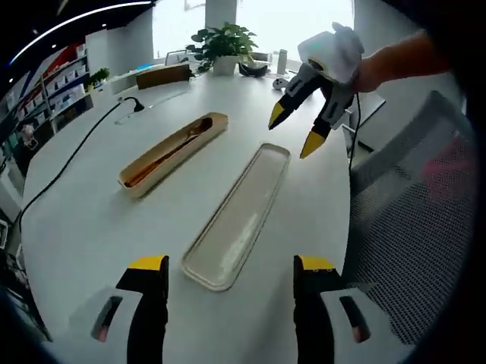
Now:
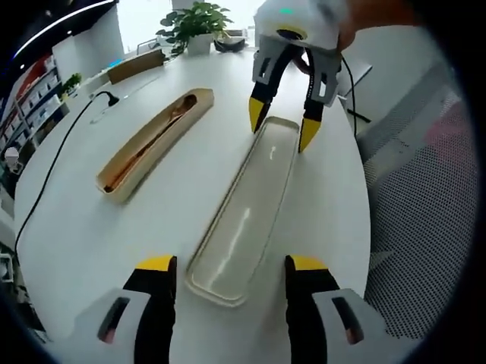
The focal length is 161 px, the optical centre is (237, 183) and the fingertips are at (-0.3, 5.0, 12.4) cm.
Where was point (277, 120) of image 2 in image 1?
[272, 147]
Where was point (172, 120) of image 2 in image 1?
[189, 138]
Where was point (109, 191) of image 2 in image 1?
[129, 186]
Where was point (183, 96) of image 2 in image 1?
[201, 118]
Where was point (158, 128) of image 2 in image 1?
[177, 142]
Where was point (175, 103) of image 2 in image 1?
[194, 123]
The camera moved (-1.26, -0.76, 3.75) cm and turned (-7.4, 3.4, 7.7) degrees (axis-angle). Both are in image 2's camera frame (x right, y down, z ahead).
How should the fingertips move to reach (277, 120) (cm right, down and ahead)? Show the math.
In image 1: (272, 147)
Lens distortion: too large to triangulate
Estimated depth ≈ 23.3 cm
Right of the camera ≈ 6.3 cm
Down from the camera ≈ -9.8 cm
Offset = (right, down, depth) - fingertips = (6.3, -9.8, 23.3) - (-0.3, 5.0, 12.4) = (6.6, -14.8, 10.9) cm
Between the fingers? no
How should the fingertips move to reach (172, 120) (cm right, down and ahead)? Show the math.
In image 1: (189, 138)
Lens distortion: too large to triangulate
Estimated depth ≈ 21.4 cm
Right of the camera ≈ -9.7 cm
Down from the camera ≈ -9.5 cm
Offset = (right, down, depth) - fingertips = (-9.7, -9.5, 21.4) - (-0.3, 5.0, 12.4) = (-9.4, -14.5, 9.0) cm
Between the fingers? no
